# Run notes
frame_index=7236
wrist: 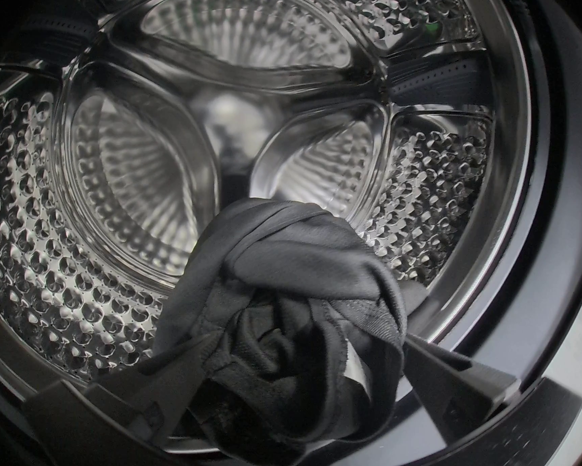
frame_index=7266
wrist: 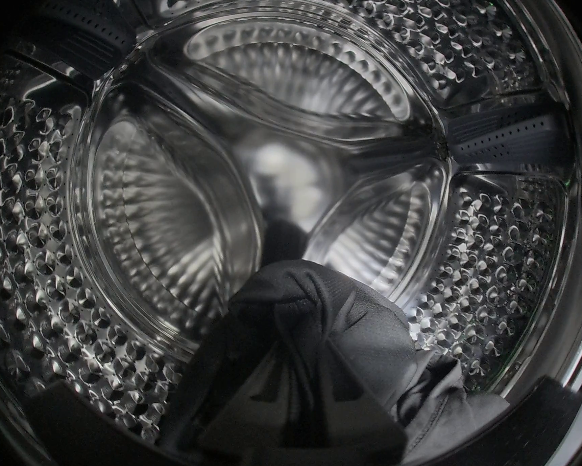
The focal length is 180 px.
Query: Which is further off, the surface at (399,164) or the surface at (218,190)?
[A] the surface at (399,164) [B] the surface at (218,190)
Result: A
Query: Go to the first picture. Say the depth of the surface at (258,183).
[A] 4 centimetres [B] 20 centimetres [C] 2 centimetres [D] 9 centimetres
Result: B
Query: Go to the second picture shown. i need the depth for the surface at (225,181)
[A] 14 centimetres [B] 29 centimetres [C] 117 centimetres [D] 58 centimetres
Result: A
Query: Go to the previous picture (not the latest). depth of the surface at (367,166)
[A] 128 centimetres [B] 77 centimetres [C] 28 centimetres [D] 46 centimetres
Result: C
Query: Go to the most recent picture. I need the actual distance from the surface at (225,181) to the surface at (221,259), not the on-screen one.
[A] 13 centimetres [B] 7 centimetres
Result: B
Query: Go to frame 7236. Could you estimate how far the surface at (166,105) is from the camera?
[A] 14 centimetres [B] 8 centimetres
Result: A
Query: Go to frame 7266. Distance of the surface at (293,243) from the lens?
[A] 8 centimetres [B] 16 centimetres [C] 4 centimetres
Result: B
